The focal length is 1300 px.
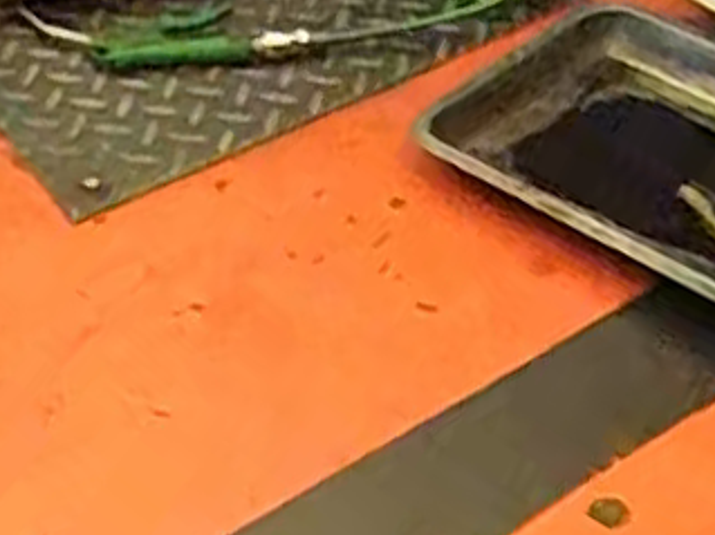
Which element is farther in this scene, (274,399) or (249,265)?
(249,265)

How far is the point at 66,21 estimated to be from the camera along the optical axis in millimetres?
1186

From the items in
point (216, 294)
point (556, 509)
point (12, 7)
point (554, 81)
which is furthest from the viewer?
point (12, 7)

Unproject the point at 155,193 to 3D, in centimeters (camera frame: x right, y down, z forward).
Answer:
(-15.7, -5.8, 101.7)

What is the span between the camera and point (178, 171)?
104.7 cm

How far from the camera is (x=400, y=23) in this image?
120.1 cm

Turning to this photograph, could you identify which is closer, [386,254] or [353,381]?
[353,381]

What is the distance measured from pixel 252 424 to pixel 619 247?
27.3 centimetres

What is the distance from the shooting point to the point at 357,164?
1008 millimetres

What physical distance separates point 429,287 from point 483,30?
33.6 centimetres

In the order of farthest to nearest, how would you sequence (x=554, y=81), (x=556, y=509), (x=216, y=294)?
1. (x=554, y=81)
2. (x=216, y=294)
3. (x=556, y=509)

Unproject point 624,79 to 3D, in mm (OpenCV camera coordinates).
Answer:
(223, -157, 1079)

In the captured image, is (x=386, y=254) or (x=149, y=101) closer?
(x=386, y=254)

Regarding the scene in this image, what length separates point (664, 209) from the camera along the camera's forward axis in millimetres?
962

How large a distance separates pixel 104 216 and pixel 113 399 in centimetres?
18.1

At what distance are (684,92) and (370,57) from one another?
0.274 m

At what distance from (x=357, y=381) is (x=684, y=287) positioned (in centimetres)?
22.2

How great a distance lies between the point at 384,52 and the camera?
1165 millimetres

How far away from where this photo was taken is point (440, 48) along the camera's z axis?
1150 millimetres

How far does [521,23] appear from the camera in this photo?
1.141 metres

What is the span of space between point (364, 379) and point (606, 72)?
39.9cm

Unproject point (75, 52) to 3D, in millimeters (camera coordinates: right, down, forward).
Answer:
(-251, -191, 1156)

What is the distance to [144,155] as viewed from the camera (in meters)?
1.048
